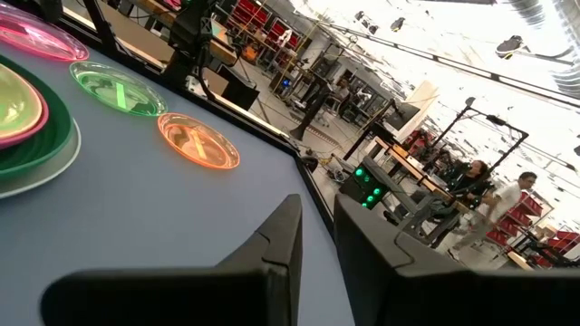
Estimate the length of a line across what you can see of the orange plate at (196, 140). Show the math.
Physical size ≈ 17.0 cm
Opposite edges: (157, 119), (238, 165)
Size in the image = √((238 − 157)² + (165 − 119)²) = 93 px
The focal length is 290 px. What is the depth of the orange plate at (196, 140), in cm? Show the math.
Distance from the camera = focal length × physical size / size in the image = 290 × 17.0 / 93 = 53.0 cm
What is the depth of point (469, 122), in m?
3.869
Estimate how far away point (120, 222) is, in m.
0.304
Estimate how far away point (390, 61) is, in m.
5.119
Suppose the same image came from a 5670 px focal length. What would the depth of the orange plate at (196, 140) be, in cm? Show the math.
Distance from the camera = focal length × physical size / size in the image = 5670 × 17.0 / 93 = 1036.5 cm
